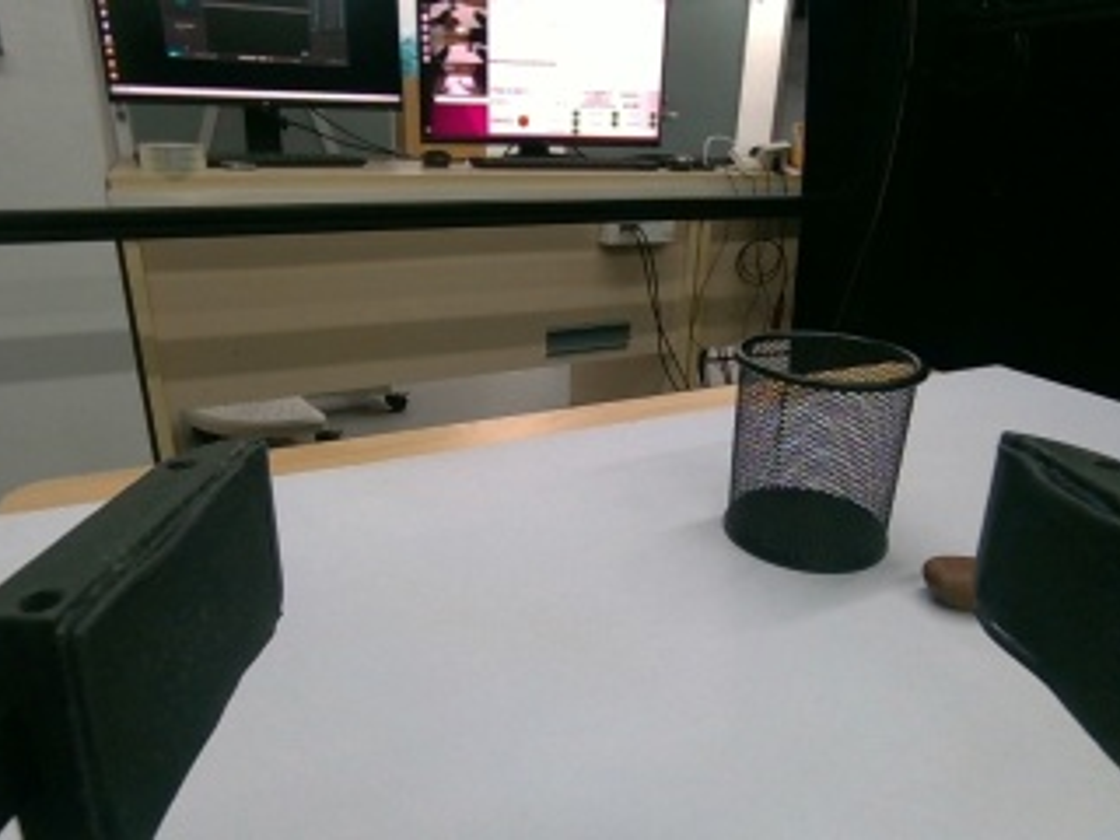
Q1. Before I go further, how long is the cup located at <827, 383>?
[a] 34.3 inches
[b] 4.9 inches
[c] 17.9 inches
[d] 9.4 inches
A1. b

